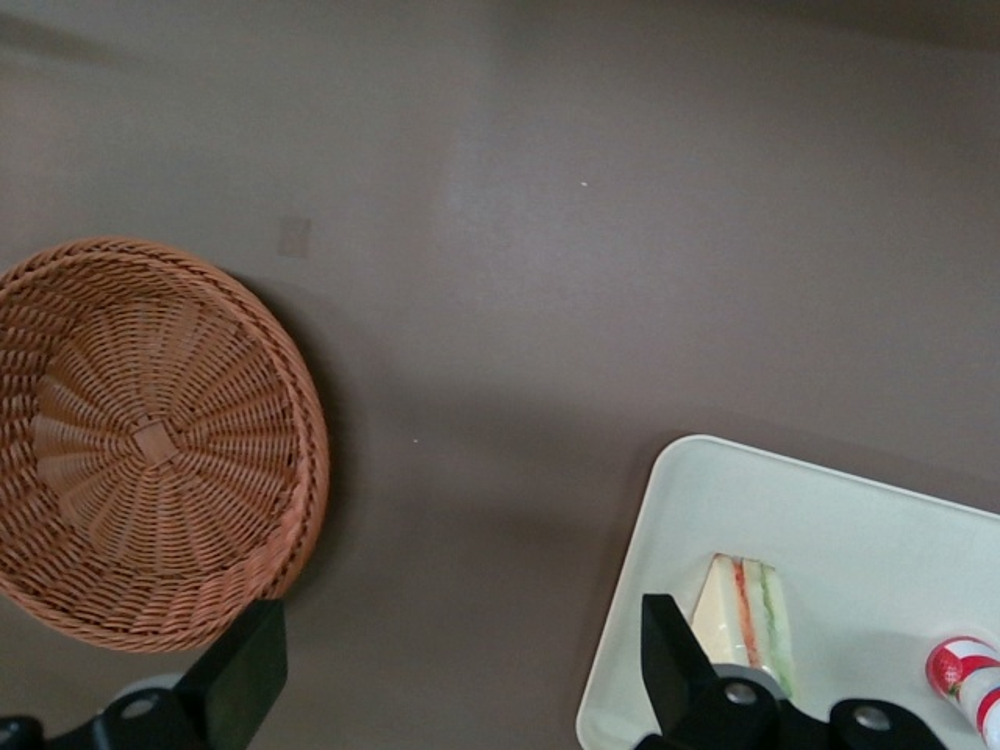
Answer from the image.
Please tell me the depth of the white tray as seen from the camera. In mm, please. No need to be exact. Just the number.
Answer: 435
